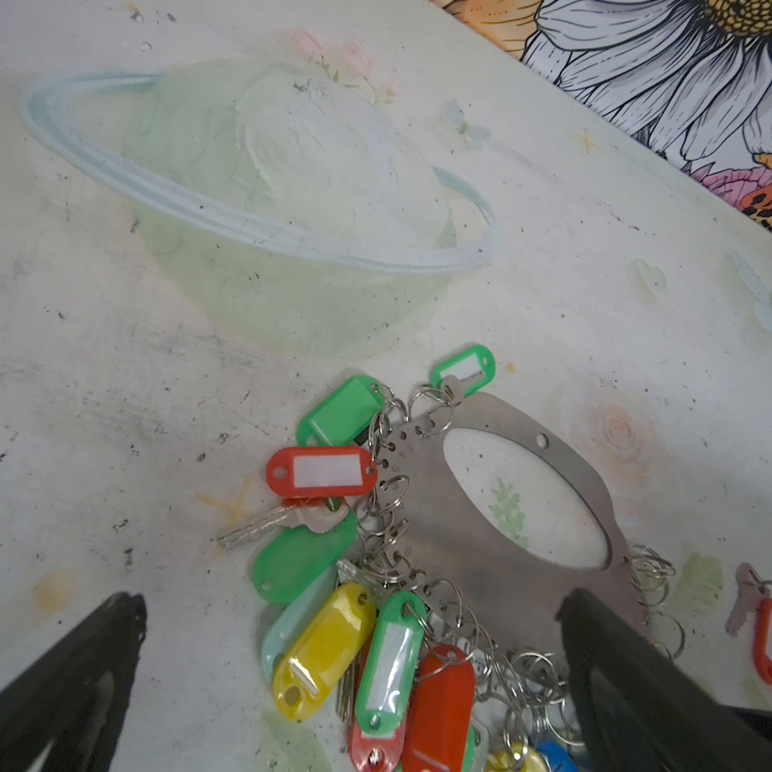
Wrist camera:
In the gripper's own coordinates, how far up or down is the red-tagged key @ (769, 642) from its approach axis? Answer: 16.9cm down
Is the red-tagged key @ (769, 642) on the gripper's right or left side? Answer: right
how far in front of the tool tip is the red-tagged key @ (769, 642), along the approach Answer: 10.2cm
